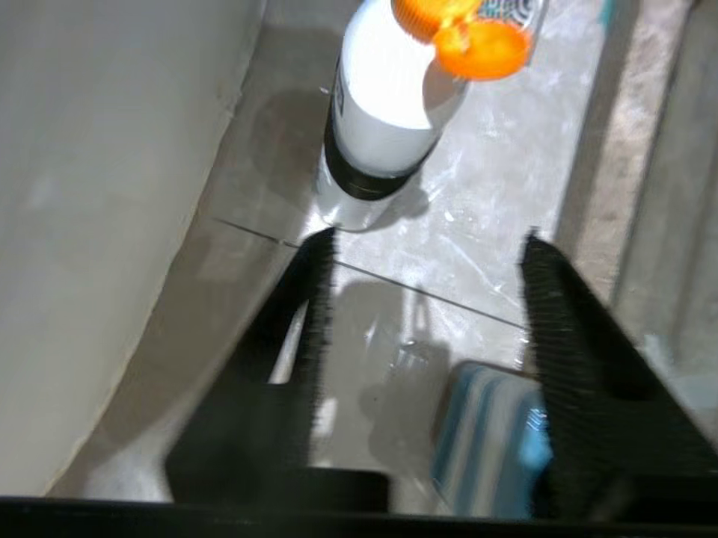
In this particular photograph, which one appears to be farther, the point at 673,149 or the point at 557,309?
the point at 673,149

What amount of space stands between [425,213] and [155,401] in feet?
0.905

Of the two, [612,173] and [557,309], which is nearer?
[557,309]

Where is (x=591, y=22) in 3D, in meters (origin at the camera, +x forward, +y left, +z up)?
(0.464, -0.233, 0.248)

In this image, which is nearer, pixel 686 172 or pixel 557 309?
pixel 557 309

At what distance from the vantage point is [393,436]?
410 millimetres

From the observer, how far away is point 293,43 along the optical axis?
1.432 feet

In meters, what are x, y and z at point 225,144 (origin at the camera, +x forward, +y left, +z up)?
(0.418, 0.114, 0.107)

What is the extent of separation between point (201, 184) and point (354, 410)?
0.229 metres

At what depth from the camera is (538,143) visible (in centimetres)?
45.2

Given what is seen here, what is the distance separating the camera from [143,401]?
38.7 cm

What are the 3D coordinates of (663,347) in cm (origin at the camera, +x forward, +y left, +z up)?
(39.9, -26.3, -6.8)

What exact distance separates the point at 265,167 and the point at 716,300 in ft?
1.393

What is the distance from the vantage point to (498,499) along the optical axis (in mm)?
269

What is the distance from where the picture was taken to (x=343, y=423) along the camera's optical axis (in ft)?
1.331

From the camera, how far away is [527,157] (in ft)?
1.476

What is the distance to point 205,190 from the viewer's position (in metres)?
0.410

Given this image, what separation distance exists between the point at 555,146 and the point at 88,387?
44.3cm

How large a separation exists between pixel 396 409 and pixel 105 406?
23.3 cm

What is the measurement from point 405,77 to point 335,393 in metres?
0.290

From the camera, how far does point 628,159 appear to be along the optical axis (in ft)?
1.280
